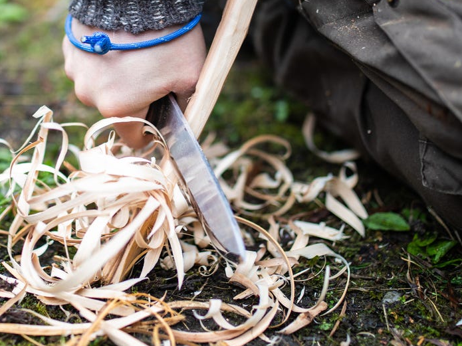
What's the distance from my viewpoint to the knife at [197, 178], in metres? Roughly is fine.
Around 0.53 metres.
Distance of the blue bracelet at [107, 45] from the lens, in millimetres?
Around 553 millimetres.
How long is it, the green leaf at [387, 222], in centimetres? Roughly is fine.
Around 3 centimetres.
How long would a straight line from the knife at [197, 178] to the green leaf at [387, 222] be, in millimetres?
Around 140 millimetres.
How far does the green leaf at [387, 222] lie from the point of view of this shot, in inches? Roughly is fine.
Around 24 inches.
